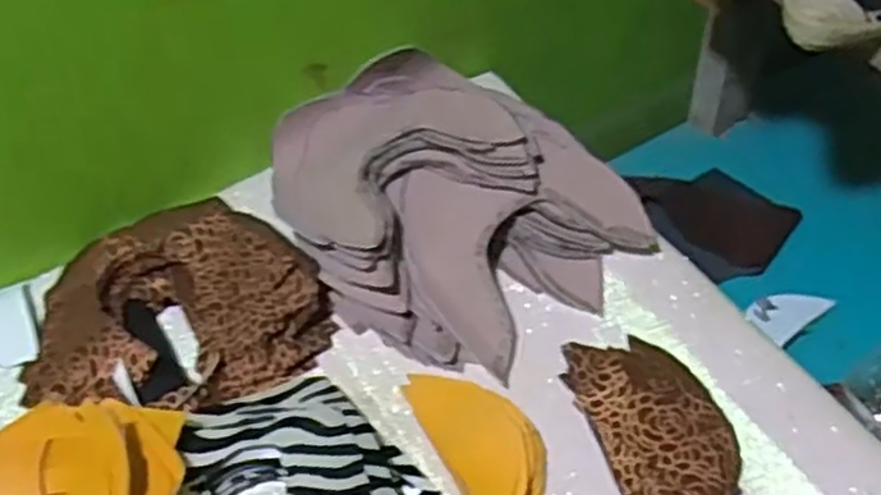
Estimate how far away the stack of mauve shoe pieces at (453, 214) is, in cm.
64.4
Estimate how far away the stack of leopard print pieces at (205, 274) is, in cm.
61.5
